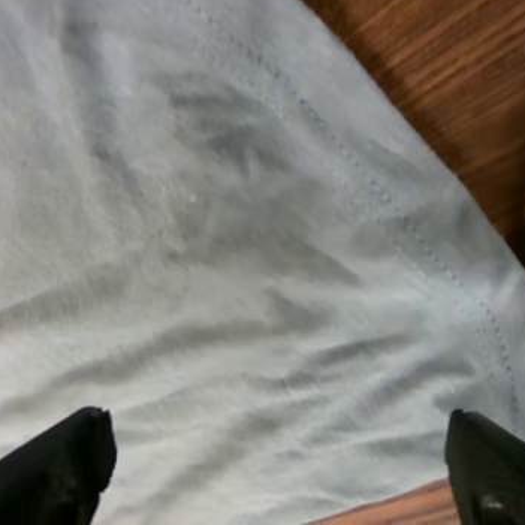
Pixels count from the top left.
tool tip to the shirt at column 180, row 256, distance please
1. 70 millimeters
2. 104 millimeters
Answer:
1
